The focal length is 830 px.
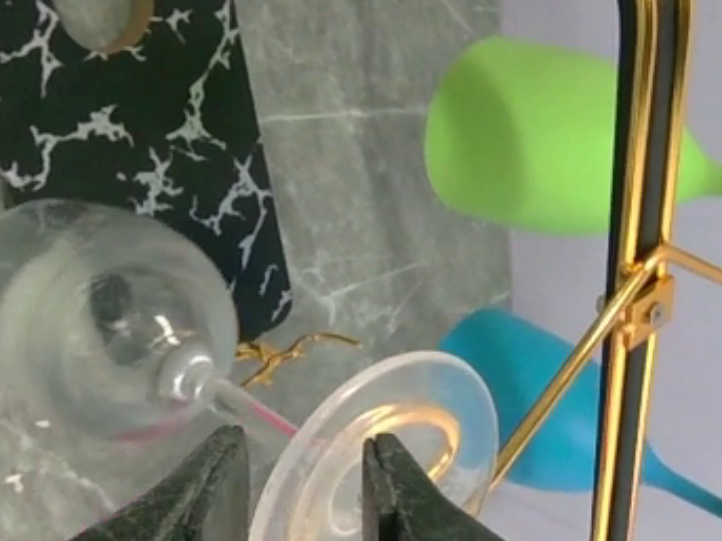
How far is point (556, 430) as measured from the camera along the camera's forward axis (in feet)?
1.273

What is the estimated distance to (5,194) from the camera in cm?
36.9

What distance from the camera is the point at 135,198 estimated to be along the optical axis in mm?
409

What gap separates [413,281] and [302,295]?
0.361 feet

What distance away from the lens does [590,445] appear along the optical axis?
384 millimetres

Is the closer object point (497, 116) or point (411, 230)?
point (497, 116)

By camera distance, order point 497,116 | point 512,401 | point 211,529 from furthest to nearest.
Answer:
point 512,401 > point 497,116 > point 211,529

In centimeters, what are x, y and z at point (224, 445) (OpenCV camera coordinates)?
(-2.2, 2.8, 13.0)

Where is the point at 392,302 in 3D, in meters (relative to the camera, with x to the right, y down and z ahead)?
(0.023, 0.024, 0.601)

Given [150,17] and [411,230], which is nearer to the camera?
[150,17]

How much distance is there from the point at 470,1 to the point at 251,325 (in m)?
0.273

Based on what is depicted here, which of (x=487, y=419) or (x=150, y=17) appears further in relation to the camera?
(x=150, y=17)

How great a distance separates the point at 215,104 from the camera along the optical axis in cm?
43.0

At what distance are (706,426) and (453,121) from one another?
1.242 ft

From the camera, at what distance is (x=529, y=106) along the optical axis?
1.109ft

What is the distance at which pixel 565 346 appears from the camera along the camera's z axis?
0.413m

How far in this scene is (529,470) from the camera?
401 millimetres

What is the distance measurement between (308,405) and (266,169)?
180 millimetres

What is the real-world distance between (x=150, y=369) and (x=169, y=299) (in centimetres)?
2.2

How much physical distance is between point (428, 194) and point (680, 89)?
1.284ft

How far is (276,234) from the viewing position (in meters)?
0.482

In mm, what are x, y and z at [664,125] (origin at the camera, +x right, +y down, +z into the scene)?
(76, -36, 212)

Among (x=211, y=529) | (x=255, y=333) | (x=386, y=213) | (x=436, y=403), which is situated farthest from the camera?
(x=386, y=213)
